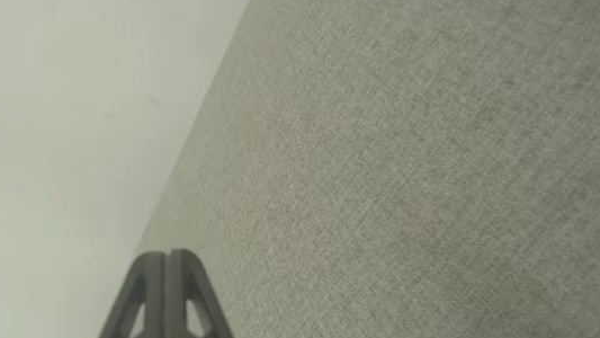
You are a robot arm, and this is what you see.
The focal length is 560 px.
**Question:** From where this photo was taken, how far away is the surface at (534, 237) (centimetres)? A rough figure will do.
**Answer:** Close to 16 cm.

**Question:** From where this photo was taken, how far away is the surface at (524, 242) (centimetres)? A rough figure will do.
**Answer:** Close to 17 cm.

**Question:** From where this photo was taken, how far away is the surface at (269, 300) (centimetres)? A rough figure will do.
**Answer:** Close to 25 cm.

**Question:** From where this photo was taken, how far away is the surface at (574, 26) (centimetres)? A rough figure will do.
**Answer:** Close to 18 cm.

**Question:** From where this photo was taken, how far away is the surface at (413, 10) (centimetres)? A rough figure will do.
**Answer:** Close to 24 cm.

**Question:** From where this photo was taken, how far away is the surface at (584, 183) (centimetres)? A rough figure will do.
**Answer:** Close to 16 cm.

